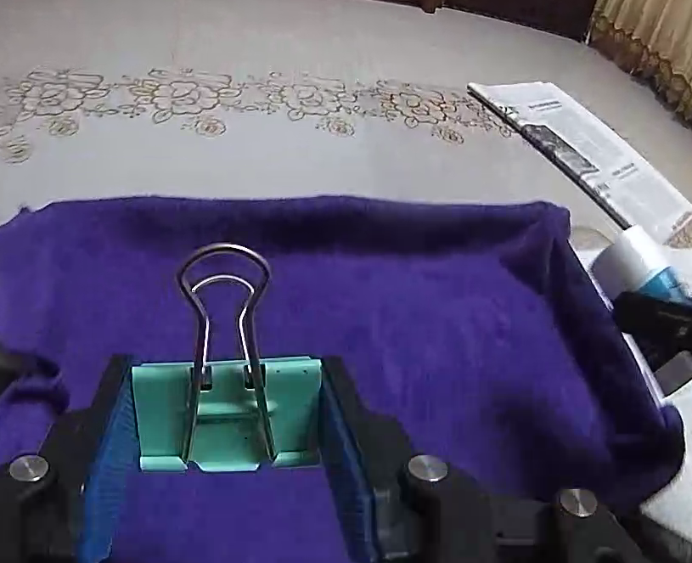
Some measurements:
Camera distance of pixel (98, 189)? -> 0.313 meters.
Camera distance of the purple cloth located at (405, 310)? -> 0.306 meters.
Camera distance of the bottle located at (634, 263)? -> 0.214 meters.
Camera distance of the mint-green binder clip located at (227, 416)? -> 0.108 meters.
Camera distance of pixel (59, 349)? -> 0.218 meters.
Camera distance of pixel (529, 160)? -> 0.484 meters.
